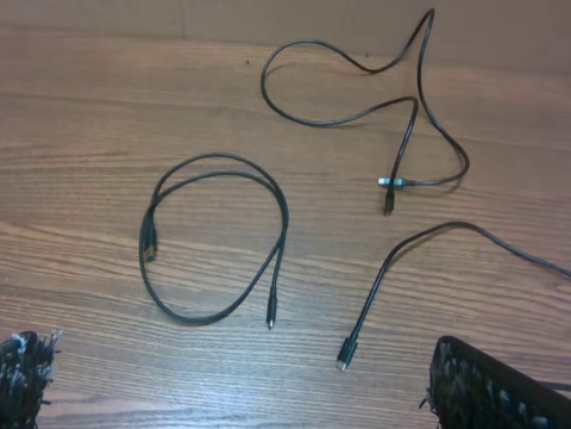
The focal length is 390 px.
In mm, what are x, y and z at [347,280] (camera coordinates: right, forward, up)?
(65, 418, -70)

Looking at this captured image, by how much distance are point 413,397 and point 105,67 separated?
1.938 feet

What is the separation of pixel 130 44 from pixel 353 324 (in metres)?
0.542

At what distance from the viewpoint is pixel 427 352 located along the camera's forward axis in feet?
1.273

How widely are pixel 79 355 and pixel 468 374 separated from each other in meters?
0.362

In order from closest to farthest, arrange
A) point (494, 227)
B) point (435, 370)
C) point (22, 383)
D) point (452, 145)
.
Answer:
1. point (22, 383)
2. point (435, 370)
3. point (494, 227)
4. point (452, 145)

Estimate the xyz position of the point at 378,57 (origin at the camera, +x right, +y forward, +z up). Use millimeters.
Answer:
(149, 637, 252)

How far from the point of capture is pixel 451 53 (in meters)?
0.636

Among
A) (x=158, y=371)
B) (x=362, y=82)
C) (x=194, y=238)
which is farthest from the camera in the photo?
(x=362, y=82)

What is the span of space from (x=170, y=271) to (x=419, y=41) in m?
0.514

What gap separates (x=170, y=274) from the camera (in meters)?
0.399

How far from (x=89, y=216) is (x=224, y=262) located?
16.8 centimetres

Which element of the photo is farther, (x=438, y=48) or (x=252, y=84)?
(x=438, y=48)

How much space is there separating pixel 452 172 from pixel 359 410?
31.9 centimetres

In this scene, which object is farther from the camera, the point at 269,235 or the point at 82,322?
the point at 269,235

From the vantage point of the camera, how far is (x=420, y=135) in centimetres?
55.0

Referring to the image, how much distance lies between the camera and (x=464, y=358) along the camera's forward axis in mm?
87

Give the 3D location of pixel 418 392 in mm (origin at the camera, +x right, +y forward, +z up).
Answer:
(120, 366, -163)

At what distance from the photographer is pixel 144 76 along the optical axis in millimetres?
562

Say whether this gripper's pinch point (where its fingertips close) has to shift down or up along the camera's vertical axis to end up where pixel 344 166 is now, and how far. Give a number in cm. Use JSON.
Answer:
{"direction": "up", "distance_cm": 9.6}

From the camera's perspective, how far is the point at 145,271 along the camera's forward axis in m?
0.389

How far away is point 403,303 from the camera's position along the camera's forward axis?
41.2 centimetres

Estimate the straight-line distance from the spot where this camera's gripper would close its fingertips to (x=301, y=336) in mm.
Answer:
300

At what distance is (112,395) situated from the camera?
331 mm

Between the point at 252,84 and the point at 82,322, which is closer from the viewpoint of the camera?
the point at 82,322

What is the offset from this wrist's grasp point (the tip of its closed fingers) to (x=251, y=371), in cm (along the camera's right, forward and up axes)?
(-2.2, 26.3, -11.1)

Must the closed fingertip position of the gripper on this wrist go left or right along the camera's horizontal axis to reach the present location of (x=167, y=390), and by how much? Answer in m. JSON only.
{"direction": "left", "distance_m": 0.097}
